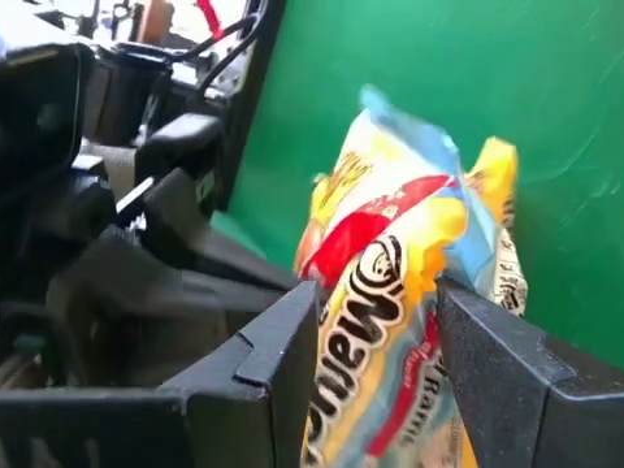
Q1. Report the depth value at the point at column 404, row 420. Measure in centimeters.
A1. 11.5 centimeters

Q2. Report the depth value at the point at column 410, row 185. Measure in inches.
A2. 5.1 inches

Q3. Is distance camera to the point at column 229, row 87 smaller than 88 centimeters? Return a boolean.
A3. True

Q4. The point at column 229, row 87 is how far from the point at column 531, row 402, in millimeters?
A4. 406 millimeters

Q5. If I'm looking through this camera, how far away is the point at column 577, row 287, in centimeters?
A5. 15.0 centimeters

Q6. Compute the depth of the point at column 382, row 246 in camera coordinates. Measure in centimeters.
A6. 11.7 centimeters

